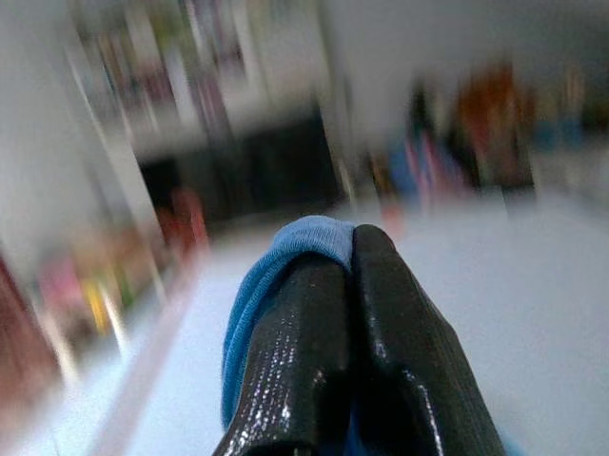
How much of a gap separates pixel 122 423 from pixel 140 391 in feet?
0.151

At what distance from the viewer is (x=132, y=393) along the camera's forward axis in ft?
1.457

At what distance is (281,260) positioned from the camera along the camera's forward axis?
0.076 metres

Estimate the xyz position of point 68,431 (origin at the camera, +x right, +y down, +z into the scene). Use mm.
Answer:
(-249, 220, 408)

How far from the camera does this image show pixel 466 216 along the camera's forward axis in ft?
2.531

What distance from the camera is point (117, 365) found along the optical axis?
0.513 meters

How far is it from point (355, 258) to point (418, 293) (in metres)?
0.015

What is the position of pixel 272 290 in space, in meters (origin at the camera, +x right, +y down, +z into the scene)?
(-0.006, 0.013, 0.075)

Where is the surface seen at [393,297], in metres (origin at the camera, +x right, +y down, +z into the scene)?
(0.015, 0.012, 0.064)

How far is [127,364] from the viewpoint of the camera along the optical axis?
0.509 metres

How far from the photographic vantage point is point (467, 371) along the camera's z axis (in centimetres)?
6.2

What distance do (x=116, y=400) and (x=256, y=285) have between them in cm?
45.5

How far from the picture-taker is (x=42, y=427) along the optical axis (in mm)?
427

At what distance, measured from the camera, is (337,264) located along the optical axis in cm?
7.4

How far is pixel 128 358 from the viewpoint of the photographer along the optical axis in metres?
0.522
